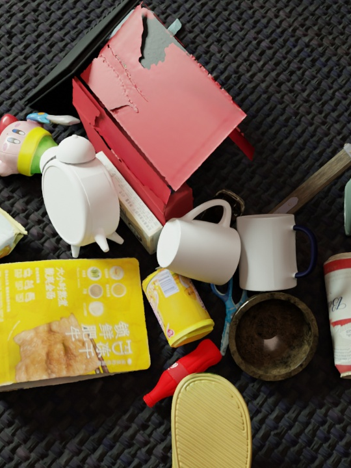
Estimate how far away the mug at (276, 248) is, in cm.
81.0
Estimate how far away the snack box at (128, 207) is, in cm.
86.9
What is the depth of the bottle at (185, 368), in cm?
80.9
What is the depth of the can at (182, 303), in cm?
82.7
